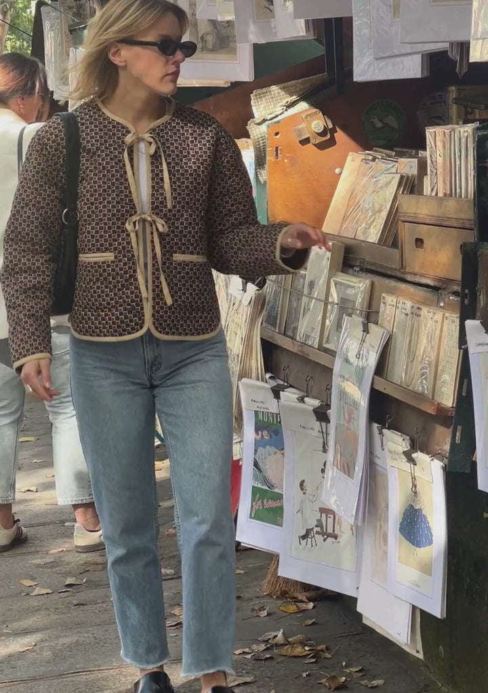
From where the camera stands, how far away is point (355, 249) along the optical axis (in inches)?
137

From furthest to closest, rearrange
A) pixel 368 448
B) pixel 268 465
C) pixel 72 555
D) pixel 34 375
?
pixel 72 555 > pixel 268 465 > pixel 368 448 > pixel 34 375

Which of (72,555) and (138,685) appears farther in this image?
(72,555)

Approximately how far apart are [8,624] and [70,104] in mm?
2296

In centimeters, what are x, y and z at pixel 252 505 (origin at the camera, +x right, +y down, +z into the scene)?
(3, 58, 389)

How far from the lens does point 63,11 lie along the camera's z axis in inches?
235

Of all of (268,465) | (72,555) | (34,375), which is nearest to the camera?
(34,375)

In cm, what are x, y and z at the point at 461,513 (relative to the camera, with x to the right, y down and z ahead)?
(60, 46, 293)

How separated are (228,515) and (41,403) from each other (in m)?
5.44

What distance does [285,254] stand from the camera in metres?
2.76

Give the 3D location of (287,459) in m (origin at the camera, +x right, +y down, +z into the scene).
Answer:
(0.15, 0.39, 3.70)

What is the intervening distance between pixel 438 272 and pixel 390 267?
0.30m

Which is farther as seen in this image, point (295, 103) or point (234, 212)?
point (295, 103)

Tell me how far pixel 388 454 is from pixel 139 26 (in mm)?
1380

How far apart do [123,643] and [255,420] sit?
1160mm

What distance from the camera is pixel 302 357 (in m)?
3.85

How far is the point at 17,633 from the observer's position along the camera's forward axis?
3.72 metres

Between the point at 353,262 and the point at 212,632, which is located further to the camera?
the point at 353,262

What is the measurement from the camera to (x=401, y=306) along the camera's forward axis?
3.09 m

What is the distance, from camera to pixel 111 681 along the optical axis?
3311mm

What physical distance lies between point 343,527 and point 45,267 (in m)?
1.37

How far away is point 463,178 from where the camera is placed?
9.66 feet

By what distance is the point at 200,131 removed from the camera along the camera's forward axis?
9.09 ft
